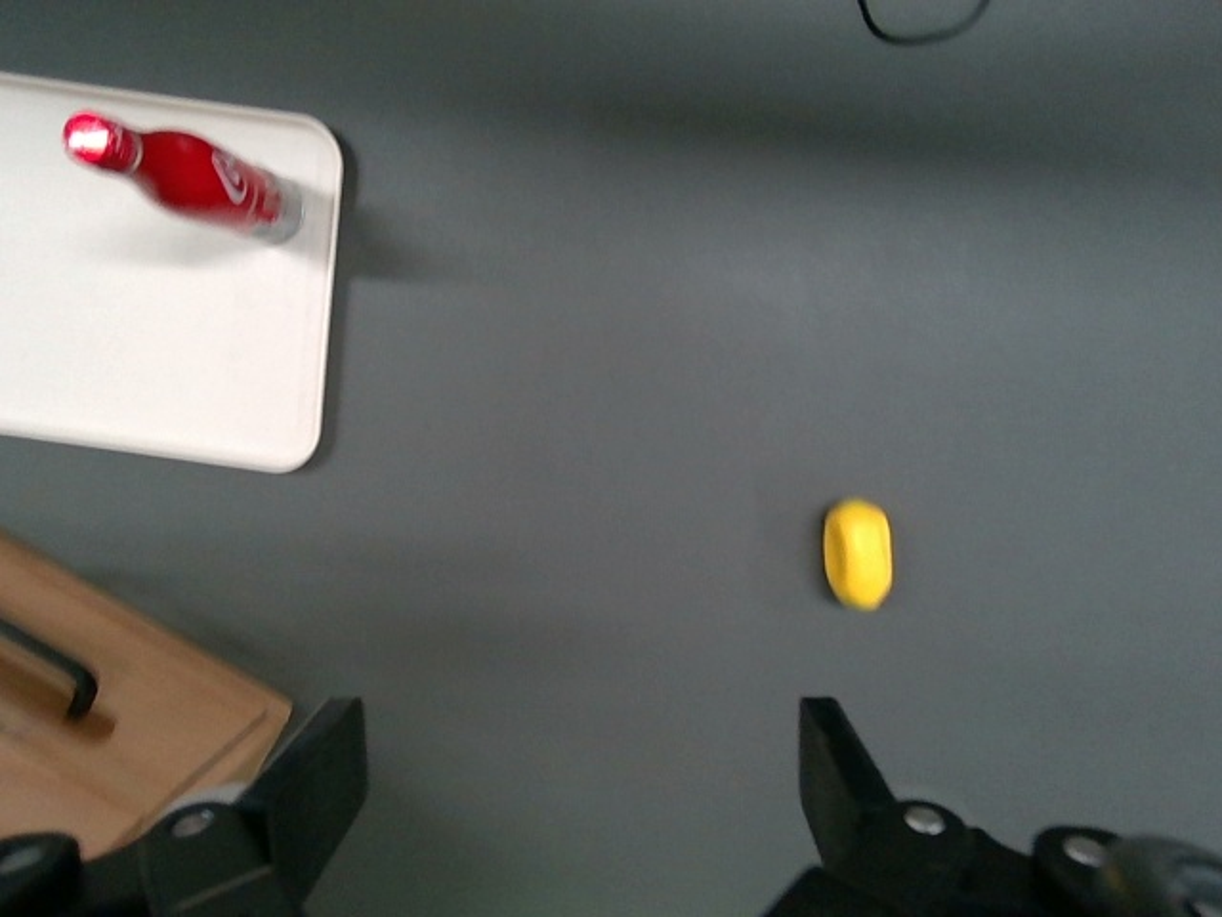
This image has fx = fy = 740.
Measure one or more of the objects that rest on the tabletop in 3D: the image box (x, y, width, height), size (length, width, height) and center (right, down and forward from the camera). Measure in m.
- yellow oval object: [823, 499, 69, 112]; [0.084, 0.044, 0.043]; [0.186, 0.072, 0.562] m

